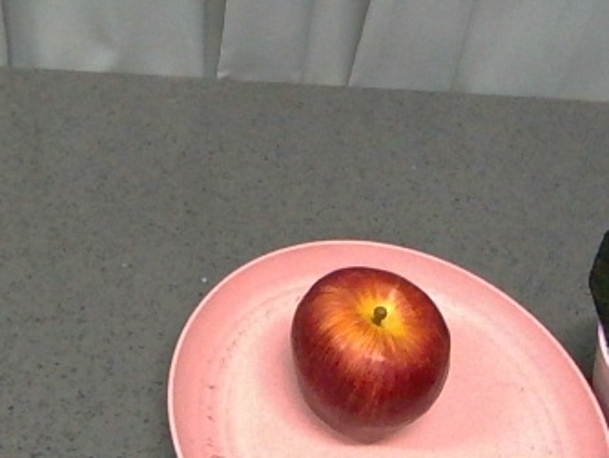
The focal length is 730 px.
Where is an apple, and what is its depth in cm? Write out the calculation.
Location: (369, 333)
Endpoints: (324, 275), (411, 421)
Span in the image = √((411 - 324)² + (421 - 275)²) = 170 px
Actual span ≈ 8.1 cm
Depth = focal length · actual span / span in the image = 730 · 8.1 / 170 = 34.8 cm
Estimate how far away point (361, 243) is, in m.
0.473
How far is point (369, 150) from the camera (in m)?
0.617
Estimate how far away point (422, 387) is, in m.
0.351
